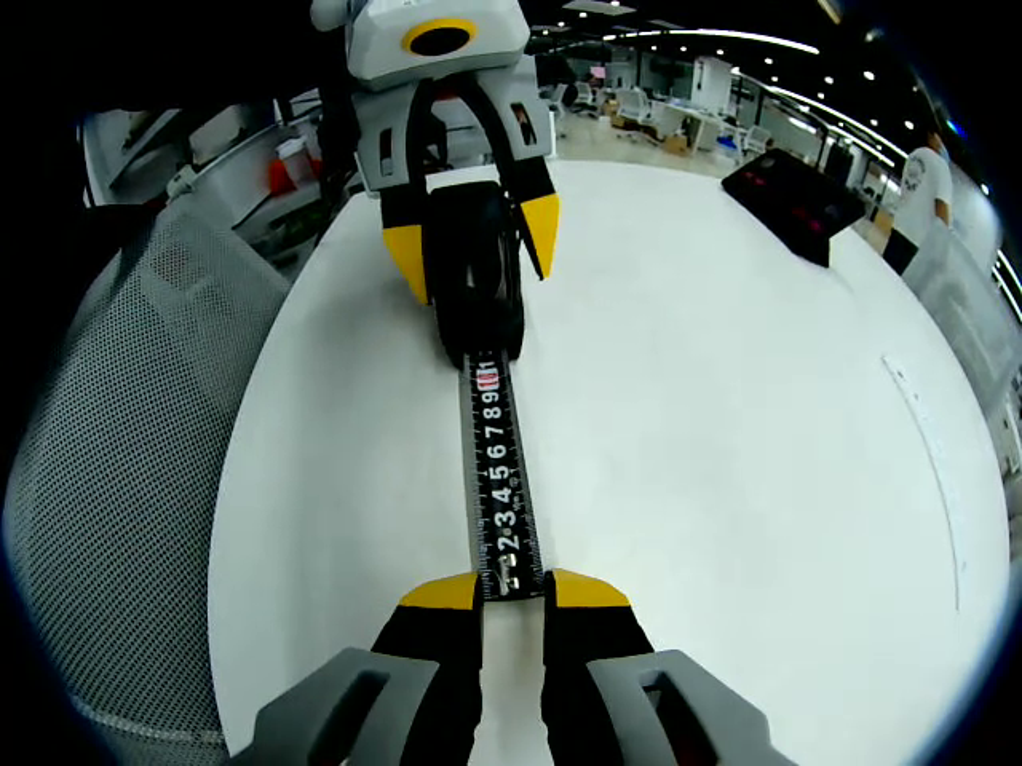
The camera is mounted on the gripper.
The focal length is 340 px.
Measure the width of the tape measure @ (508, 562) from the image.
approximately 24 millimetres
